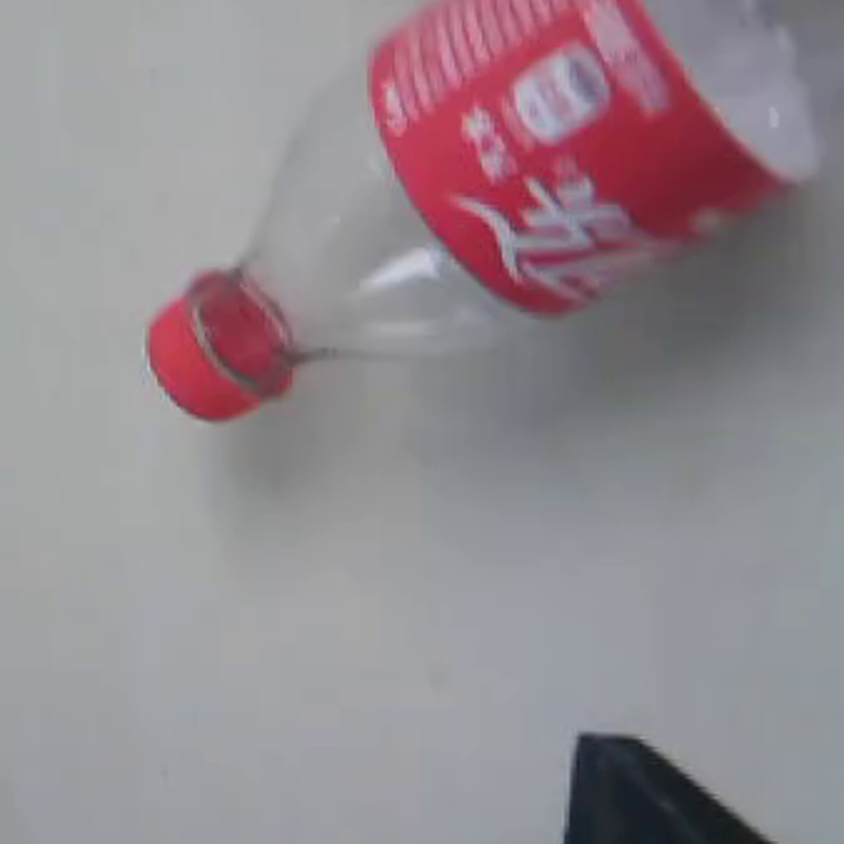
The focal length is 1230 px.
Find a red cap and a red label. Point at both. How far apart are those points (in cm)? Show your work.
Red cap: pixel (218, 345), depth ≈ 25.6 cm
Red label: pixel (555, 148), depth ≈ 18.5 cm
Difference across the image ≈ 5.7 cm
Depth difference = 25.6 - 18.5 = 7.1 cm
Total distance = √(difference across the image² + depth difference²) = √(5.7² + 7.1²) = 9.1 cm
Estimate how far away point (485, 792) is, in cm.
33.0
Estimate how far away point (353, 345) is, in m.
0.23
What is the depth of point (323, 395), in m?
0.30
